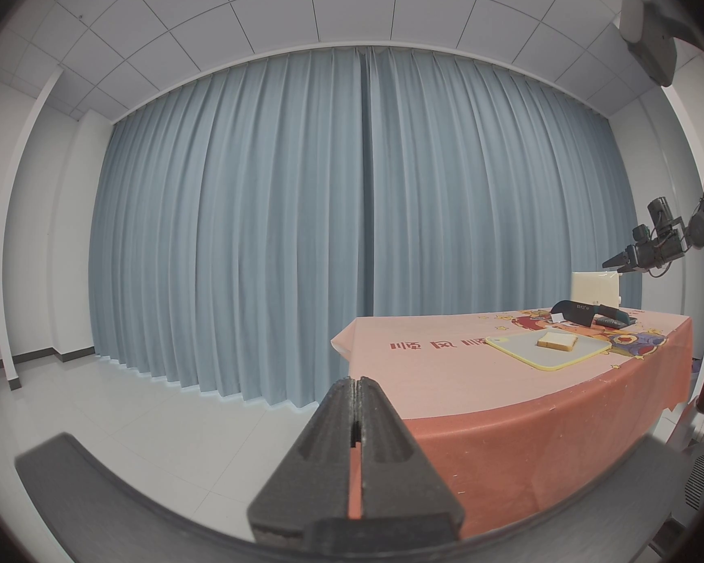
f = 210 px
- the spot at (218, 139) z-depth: 1.2 m.
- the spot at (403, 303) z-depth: 1.2 m.
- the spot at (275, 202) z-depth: 1.2 m.
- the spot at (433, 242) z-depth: 1.2 m.
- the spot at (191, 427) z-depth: 0.9 m.
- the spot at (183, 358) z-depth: 1.3 m.
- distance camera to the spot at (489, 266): 1.2 m.
